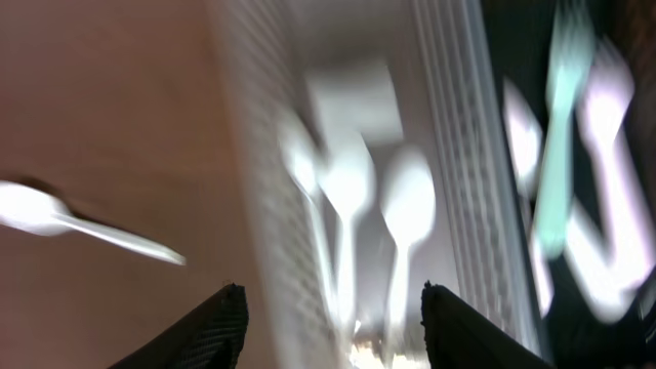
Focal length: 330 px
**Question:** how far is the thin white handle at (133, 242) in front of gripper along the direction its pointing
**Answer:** Estimated 167 mm.

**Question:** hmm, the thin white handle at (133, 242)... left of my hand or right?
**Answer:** Should be left.

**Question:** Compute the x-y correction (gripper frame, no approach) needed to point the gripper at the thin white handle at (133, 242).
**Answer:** Go 172 mm left and 100 mm down.

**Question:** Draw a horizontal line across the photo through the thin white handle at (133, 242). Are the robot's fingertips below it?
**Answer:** Yes.

